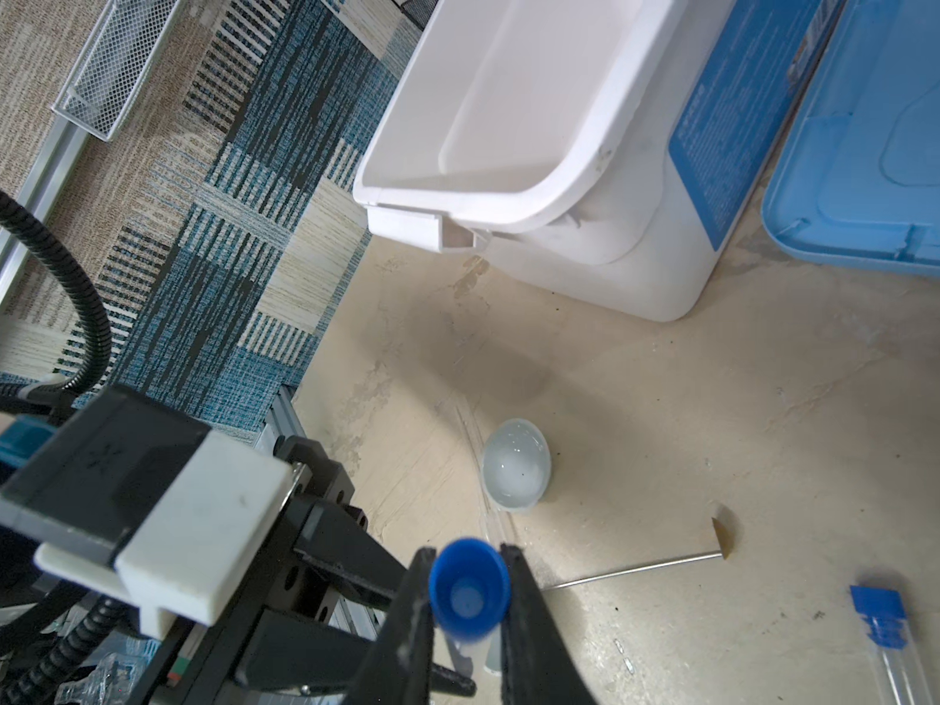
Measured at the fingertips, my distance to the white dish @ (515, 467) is 236mm.
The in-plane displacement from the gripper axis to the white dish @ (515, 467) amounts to 41mm right and 140mm down.
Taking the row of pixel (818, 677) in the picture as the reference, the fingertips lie above it.
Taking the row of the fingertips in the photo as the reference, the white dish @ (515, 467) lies above it.
